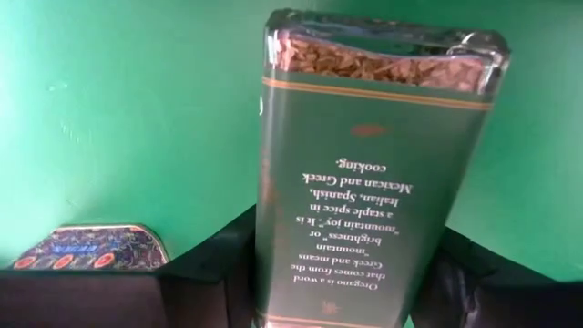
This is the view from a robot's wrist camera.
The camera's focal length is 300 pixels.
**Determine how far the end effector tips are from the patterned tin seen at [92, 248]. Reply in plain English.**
The distance separating the patterned tin seen at [92, 248] from the fingertips is 10.6 centimeters.

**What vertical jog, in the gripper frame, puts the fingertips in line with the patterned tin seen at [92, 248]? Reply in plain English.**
The gripper's vertical error to the patterned tin seen at [92, 248], expressed in its own frame, is 2.5 centimeters down.

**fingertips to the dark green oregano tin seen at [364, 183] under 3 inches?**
Yep

